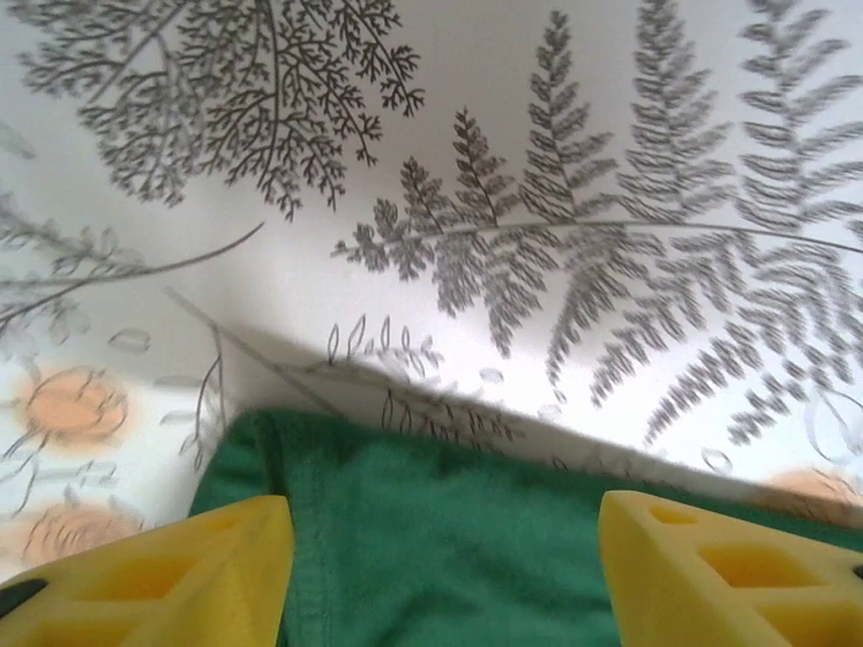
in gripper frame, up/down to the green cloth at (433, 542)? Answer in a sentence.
It's 2.7 cm down.
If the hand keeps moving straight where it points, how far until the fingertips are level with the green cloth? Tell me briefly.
1.8 cm more.
